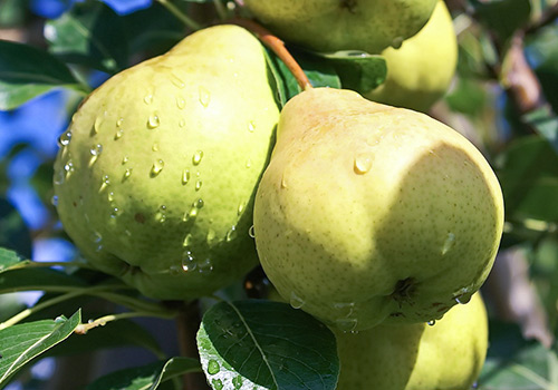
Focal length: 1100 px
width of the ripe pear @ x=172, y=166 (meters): 0.06
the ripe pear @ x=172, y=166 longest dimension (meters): 0.09
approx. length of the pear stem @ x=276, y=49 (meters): 0.03
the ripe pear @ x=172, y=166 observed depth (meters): 0.33
